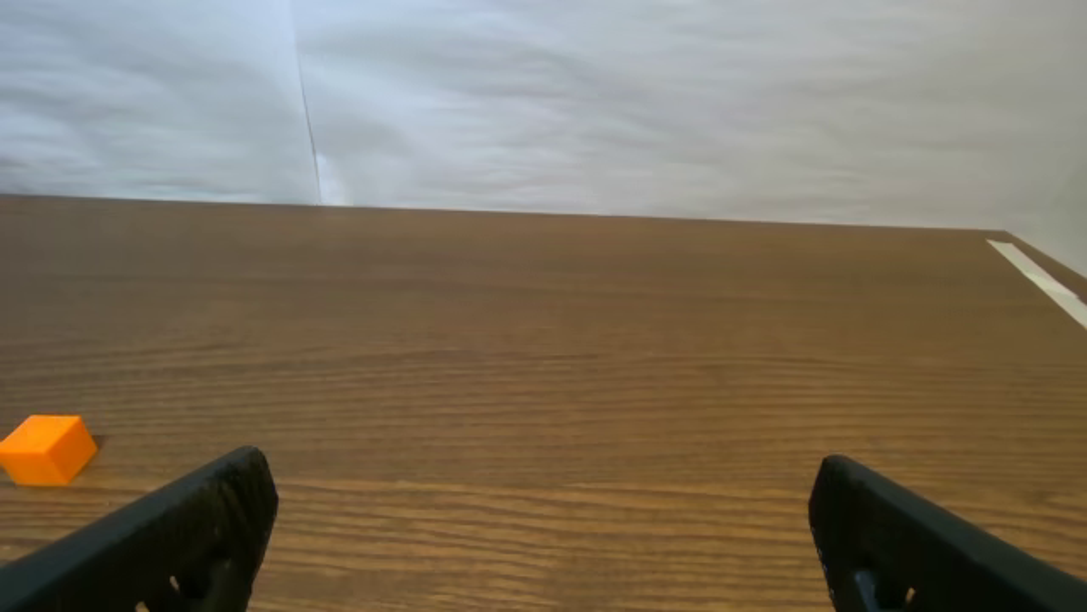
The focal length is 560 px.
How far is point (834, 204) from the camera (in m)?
0.641
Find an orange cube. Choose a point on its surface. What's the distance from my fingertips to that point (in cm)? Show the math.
Where the fingertips would meet: at (542, 482), depth ≈ 9.9 cm
Orange cube: at (46, 449), depth ≈ 28.6 cm
Ahead = object depth - fingertip depth = 28.6 - 9.9 = 18.7 cm
Right of the fingertips ≈ -25.7 cm
Down from the fingertips ≈ 4.1 cm
Total distance = √(ahead² + right² + down²) = √(18.7² + (-25.7)² + 4.1²) = 32.0 cm
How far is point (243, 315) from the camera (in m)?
0.443
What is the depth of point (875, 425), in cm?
36.5
